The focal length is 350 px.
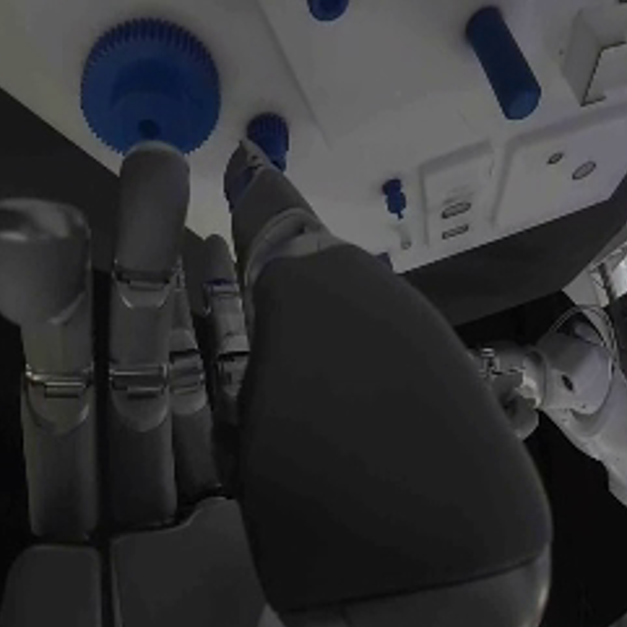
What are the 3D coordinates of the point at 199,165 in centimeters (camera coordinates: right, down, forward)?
(-6.3, -6.5, 17.8)

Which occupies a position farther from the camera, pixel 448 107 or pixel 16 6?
pixel 448 107

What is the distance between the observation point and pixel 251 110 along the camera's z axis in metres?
0.154

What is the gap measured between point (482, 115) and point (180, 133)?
169 millimetres

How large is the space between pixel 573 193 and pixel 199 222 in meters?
0.331

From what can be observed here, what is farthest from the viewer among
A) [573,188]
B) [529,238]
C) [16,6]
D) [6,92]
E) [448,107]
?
[529,238]

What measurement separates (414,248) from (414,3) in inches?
9.33

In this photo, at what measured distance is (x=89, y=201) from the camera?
0.184 metres

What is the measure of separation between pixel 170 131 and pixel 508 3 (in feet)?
0.477

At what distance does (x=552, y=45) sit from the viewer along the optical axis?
139 mm

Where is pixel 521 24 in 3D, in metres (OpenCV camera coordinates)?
(0.091, -0.096, 0.115)

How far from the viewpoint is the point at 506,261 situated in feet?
1.386

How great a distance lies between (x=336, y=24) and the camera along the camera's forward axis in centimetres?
11.0

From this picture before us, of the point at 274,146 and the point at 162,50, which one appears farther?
the point at 274,146

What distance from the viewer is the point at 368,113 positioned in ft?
0.502

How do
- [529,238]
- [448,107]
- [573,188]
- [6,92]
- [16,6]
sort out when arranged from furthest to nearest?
[529,238] > [573,188] > [448,107] > [6,92] > [16,6]

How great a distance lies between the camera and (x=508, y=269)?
44.8 centimetres

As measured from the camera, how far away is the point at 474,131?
0.638 feet

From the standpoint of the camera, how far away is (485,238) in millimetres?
335

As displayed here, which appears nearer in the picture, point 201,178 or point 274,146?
point 274,146

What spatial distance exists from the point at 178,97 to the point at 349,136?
9.9 cm

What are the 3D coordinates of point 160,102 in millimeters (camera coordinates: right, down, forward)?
(-58, -64, 115)
